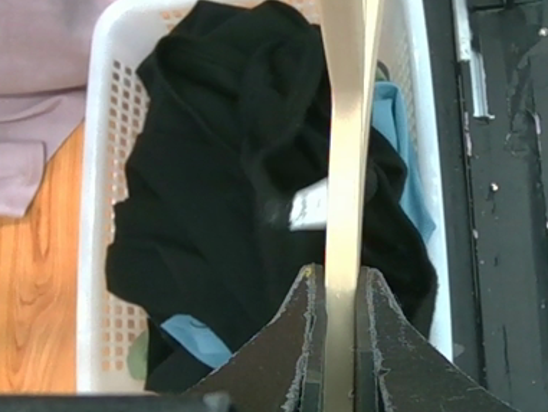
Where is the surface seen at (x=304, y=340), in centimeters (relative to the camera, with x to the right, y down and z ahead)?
(0.5, 2.1, 9.7)

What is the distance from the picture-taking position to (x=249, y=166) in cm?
36.0

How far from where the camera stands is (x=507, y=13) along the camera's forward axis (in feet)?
1.787

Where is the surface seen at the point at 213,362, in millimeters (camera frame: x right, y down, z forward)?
(-37, 98, 397)

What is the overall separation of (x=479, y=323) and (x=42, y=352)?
0.389 m

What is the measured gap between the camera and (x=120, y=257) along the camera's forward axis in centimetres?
38.5

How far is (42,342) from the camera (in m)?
0.588

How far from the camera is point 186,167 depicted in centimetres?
37.2

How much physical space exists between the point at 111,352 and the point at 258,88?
9.04 inches

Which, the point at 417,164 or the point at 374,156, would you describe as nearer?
the point at 374,156

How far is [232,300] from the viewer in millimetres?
354

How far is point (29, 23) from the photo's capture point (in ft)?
1.585

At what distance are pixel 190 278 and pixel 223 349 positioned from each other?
57 millimetres

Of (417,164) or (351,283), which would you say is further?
(417,164)

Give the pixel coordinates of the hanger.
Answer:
[347,147]

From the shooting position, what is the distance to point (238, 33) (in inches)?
16.68

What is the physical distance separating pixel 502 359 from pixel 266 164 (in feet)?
0.896
